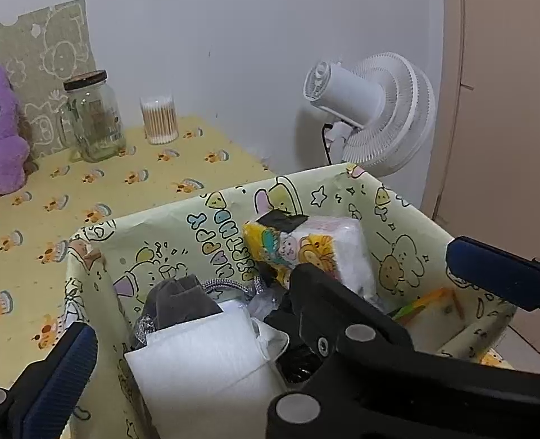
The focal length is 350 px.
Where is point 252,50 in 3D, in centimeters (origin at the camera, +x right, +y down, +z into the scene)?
(-2.9, -36.9, 69.5)

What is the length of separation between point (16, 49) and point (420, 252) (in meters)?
0.662

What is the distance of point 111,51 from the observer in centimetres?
54.1

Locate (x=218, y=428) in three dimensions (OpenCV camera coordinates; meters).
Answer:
(-0.021, 0.098, 0.140)

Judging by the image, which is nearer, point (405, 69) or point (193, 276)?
point (193, 276)

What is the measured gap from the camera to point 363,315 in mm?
84

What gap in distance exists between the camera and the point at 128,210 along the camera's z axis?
382 mm

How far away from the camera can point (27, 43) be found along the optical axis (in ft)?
1.450

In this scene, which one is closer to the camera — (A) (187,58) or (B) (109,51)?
(B) (109,51)

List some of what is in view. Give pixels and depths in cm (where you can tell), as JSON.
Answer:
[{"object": "yellow cartoon-print fabric box", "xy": [159, 256], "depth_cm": 20.6}, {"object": "grey cloth", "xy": [179, 301], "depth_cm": 18.7}, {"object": "white paper pack", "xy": [210, 379], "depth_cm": 15.0}, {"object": "colourful tissue pack", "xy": [305, 244], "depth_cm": 17.6}, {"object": "cotton swab tub", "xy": [159, 118], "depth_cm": 53.5}, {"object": "glass jar", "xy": [95, 115]}]

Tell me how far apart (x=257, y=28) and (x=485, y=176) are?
868 millimetres

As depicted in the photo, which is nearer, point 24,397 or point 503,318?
point 24,397

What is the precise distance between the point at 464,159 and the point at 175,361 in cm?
120.5

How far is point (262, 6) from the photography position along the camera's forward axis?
25.69 inches

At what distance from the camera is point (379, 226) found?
0.221m

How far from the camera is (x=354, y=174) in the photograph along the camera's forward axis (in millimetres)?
239

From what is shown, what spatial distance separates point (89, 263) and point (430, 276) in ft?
0.638

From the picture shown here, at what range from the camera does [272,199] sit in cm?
22.5
